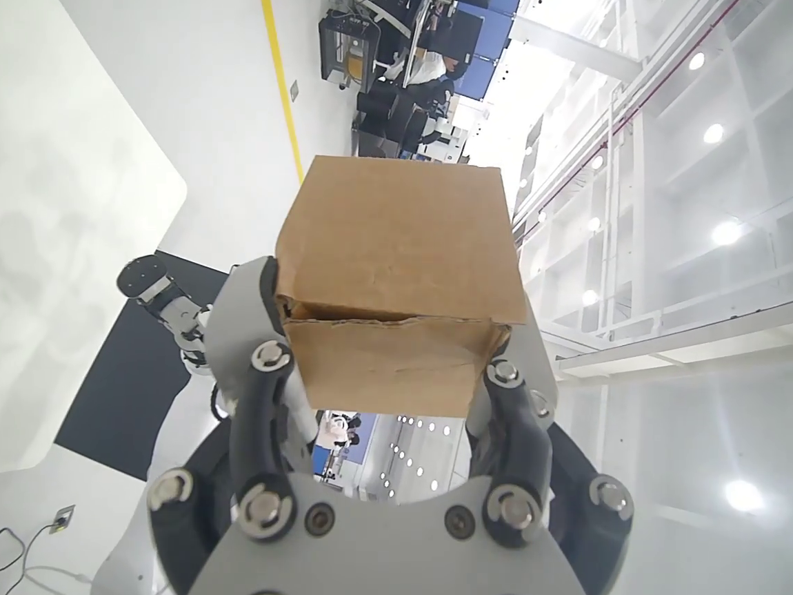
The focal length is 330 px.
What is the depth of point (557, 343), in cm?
747.6
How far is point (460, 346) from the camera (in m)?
0.100
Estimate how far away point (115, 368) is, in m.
1.102
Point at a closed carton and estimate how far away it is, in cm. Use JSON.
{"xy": [400, 254], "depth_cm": 10.5}
